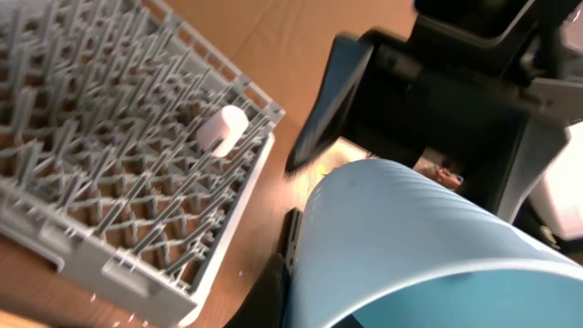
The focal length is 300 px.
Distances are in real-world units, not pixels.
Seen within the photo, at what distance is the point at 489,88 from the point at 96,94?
55.1 centimetres

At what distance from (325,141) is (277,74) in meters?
0.767

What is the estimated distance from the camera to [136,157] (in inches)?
18.69

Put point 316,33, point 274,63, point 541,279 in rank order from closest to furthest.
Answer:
point 541,279, point 316,33, point 274,63

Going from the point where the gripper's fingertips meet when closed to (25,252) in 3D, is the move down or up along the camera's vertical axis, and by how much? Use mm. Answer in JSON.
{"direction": "down", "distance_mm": 65}

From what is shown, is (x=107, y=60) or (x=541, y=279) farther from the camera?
(x=107, y=60)

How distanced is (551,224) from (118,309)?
52.7 centimetres

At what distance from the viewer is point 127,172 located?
458mm

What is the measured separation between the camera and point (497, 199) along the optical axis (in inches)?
4.61

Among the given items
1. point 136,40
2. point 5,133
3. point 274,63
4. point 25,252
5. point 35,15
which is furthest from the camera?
point 274,63

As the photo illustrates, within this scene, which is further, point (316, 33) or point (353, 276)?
point (316, 33)

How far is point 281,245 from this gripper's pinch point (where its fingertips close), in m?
0.535

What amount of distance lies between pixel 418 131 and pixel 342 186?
0.096m

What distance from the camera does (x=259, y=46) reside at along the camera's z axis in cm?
83.4

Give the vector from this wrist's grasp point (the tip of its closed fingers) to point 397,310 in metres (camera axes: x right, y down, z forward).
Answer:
(0.037, 0.016, 0.006)

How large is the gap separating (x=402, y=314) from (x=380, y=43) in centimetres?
13.8

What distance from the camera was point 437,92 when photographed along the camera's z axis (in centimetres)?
15.6

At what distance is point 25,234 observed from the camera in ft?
0.998

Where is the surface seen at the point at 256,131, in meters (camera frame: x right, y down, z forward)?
(-0.091, -0.080, 0.722)

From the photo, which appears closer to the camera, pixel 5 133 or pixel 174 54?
pixel 5 133

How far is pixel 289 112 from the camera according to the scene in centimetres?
93.1

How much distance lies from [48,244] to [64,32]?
38.5cm

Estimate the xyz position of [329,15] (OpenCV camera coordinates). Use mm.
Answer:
(91, -381, 756)

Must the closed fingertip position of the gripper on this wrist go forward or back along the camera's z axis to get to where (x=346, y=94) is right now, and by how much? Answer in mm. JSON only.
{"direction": "forward", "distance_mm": 45}

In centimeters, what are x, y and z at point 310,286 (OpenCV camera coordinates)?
(0.4, 2.8, 6.9)

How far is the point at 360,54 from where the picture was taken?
0.147 meters

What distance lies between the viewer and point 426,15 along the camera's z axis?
14.6cm
